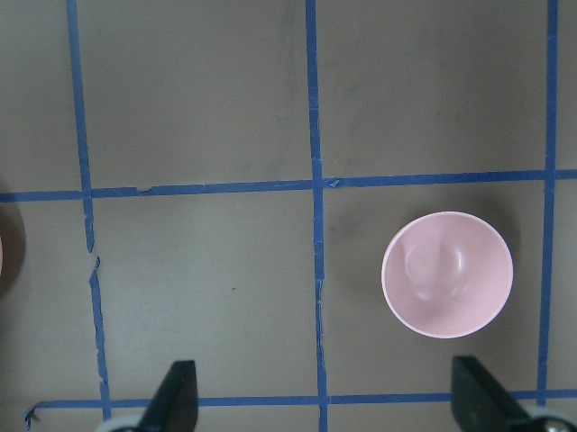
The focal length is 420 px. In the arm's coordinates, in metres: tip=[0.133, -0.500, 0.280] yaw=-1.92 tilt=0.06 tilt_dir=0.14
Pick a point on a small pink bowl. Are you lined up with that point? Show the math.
Small pink bowl: at (447, 265)
Spot straight below the gripper: (311, 257)
Offset right in the picture ≈ 0.141 m
Offset up in the picture ≈ -0.009 m
Picture right, in the arm's axes = (cos(yaw), sin(yaw)) = (cos(-1.92), sin(-1.92)) = (-0.342, -0.940)
Picture up, in the arm's axes = (-sin(yaw), cos(yaw)) = (0.940, -0.342)
Move = offset right · picture right + offset up · picture up = 0.141 · (-0.342, -0.940) + (-0.009) · (0.940, -0.342) = (-0.057, -0.129) m
Goal = tip + move = (0.133, -0.500) + (-0.057, -0.129) = (0.076, -0.629) m
Length of the move = √((-0.057)² + (-0.129)²) = 0.141 m
Lined up (within 0.02 m)? 0.141 ≥ 0.02, so no
